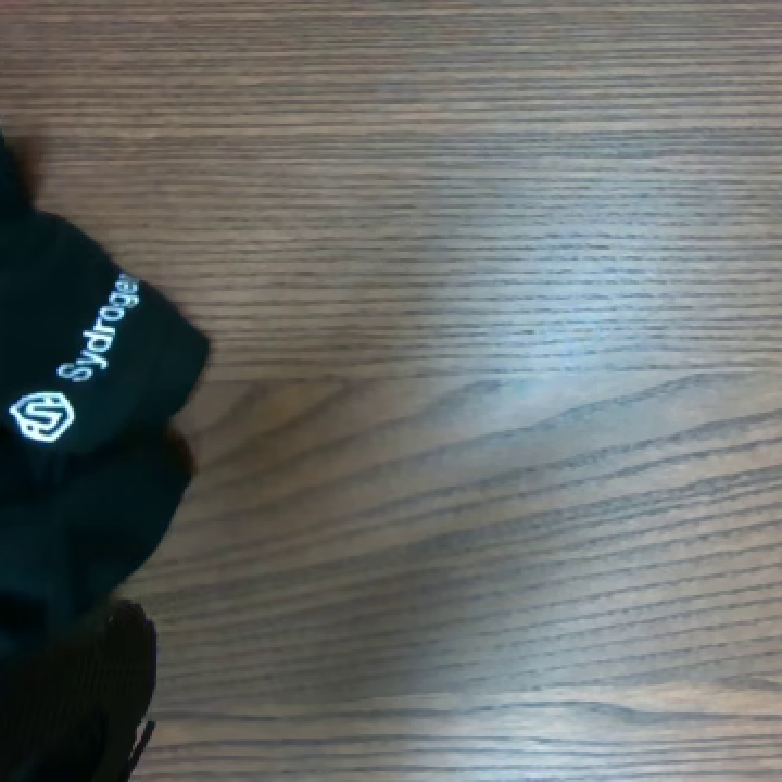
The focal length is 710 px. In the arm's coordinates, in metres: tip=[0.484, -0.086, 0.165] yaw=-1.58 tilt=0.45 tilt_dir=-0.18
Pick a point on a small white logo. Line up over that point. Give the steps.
Small white logo: pixel (44, 413)
Where the gripper would land: (454, 477)
Error right in the image ≈ -0.125 m
Error up in the image ≈ 0.025 m
Image right, in the arm's axes = (cos(yaw), sin(yaw)) = (cos(-1.58), sin(-1.58)) = (-0.009, -1.000)
Image up, in the arm's axes = (-sin(yaw), cos(yaw)) = (1.000, -0.009)
Move = error right × image right + error up × image up = -0.125 × (-0.009, -1.000) + 0.025 × (1.000, -0.009) = (0.026, 0.125) m
Target = tip + move = (0.484, -0.086) + (0.026, 0.125) = (0.510, 0.039) m
Length of the move = √(0.026² + 0.125²) = 0.128 m
Lined up before moving (within 0.02 m)? 0.128 ≥ 0.02, so no
